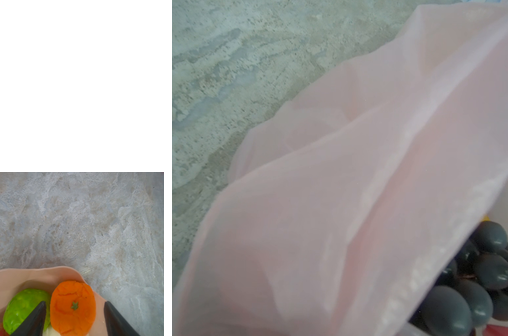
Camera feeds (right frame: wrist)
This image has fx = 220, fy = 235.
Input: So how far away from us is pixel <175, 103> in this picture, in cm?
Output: 11.9 cm
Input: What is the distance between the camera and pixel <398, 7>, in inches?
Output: 11.0 in
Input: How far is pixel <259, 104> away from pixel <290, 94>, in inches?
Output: 1.0 in
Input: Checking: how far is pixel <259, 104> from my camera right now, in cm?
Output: 14.6 cm
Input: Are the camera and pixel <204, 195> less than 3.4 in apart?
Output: no
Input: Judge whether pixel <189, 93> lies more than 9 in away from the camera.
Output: no
